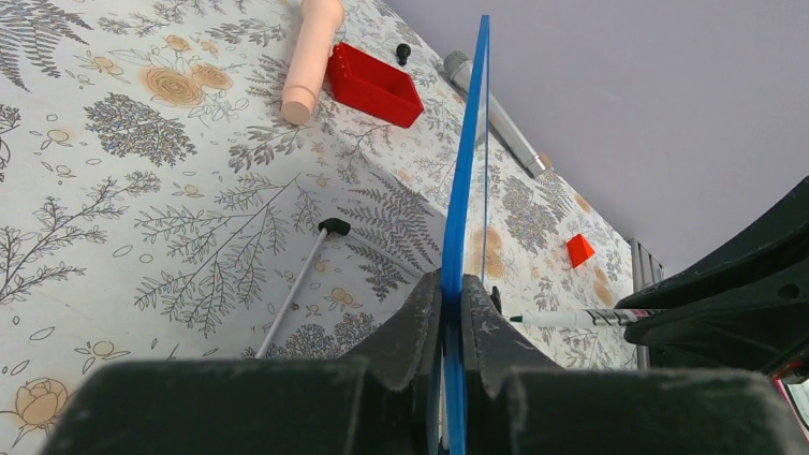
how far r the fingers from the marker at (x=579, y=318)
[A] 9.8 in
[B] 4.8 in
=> [B] 4.8 in
